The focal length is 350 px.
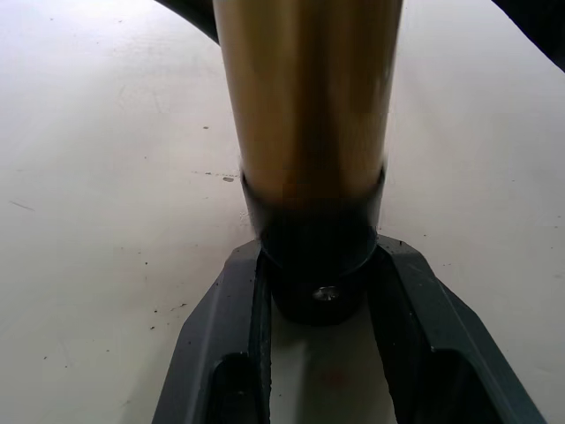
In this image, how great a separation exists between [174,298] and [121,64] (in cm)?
15.3

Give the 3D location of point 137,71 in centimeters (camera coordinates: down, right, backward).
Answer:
(-7.7, -8.0, -18.7)

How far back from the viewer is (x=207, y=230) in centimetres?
11.4

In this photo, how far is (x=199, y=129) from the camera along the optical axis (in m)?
0.151

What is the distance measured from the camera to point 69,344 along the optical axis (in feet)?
0.305

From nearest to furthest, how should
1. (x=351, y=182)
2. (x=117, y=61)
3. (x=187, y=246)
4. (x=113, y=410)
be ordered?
(x=351, y=182), (x=113, y=410), (x=187, y=246), (x=117, y=61)

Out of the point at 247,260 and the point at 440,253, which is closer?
the point at 247,260

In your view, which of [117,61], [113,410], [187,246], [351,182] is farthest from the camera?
[117,61]

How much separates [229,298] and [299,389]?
3.6 centimetres

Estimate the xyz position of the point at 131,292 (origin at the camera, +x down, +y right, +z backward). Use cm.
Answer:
(2.3, -4.5, -10.1)

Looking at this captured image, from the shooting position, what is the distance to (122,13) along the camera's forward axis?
0.740 feet

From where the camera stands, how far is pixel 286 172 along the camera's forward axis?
0.200ft

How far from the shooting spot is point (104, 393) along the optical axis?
0.086m

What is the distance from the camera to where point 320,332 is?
91 mm

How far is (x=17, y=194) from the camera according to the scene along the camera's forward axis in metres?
0.130

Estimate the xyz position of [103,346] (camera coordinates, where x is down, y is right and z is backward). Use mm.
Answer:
(36, -48, -92)

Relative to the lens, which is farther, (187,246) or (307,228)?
(187,246)

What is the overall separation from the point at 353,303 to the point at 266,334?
0.98 inches

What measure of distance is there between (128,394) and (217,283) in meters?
0.043

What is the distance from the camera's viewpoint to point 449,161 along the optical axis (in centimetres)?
13.6

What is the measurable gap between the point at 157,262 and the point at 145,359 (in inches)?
1.12
